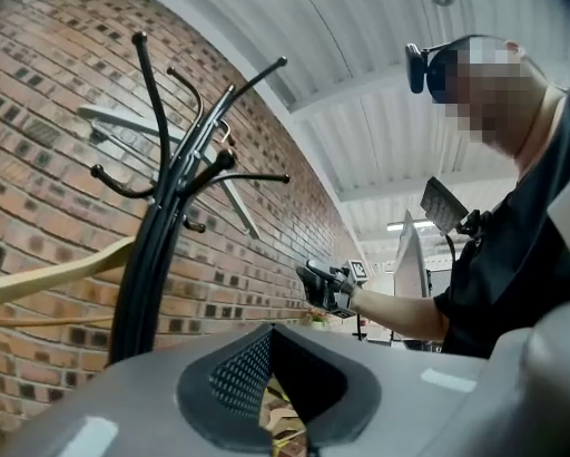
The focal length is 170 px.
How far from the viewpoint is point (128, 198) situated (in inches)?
13.40

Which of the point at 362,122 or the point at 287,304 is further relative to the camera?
the point at 362,122

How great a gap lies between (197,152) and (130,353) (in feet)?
0.983

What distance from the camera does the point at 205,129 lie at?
0.850 feet

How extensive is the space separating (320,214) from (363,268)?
1.167m

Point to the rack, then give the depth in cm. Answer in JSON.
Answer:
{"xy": [154, 248], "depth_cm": 17.7}

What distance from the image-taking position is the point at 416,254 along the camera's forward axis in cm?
67.2

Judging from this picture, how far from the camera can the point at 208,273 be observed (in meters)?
0.532

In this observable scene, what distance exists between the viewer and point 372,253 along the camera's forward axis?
14.497 ft

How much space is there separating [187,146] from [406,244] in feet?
3.664

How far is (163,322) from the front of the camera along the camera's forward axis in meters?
0.364

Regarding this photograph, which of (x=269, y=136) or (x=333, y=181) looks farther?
(x=333, y=181)

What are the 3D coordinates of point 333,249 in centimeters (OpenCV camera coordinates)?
(55.0, 22.9, 186.3)

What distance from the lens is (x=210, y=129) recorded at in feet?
0.878

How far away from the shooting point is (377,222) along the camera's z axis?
3.279m

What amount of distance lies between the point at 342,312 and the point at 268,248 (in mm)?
523

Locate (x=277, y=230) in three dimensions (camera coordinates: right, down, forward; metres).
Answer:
(-0.040, 0.009, 0.937)

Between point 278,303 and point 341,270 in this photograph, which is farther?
point 278,303

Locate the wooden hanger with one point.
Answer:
[28, 282]
